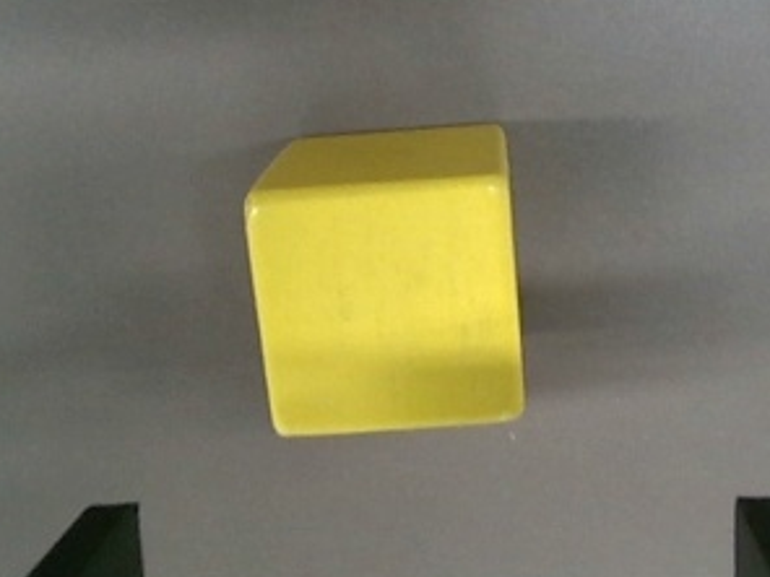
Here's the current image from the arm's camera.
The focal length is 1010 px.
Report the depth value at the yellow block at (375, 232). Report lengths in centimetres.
18.8 centimetres
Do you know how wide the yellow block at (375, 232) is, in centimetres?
4.9 centimetres
